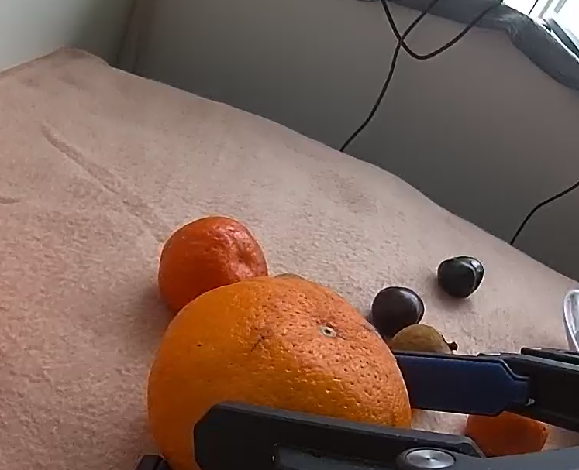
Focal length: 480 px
Measure the spot at column 453, row 114 to the spot at column 496, row 396, straight line.
[a] 27 centimetres
[b] 62 centimetres
[c] 93 centimetres
[d] 41 centimetres
d
I'd like the distance from the camera to the spot at column 333, row 444.
[a] 7 centimetres
[b] 3 centimetres
a
Figure out whether the spot at column 64, row 428 or the spot at column 453, row 114 is nearer the camera.
[a] the spot at column 64, row 428
[b] the spot at column 453, row 114
a
Camera-to-spot at column 11, row 68 range?
[a] 49 centimetres
[b] 28 centimetres
[c] 16 centimetres
[d] 86 centimetres
b
How far would I have to move to get from the spot at column 64, row 428 to the spot at column 333, row 444 in a straight line?
[a] 4 centimetres
[b] 6 centimetres
[c] 9 centimetres
[d] 14 centimetres
c
What's the depth of the spot at column 348, row 357 in this frame?
[a] 11 centimetres
[b] 19 centimetres
[c] 34 centimetres
[d] 6 centimetres
a
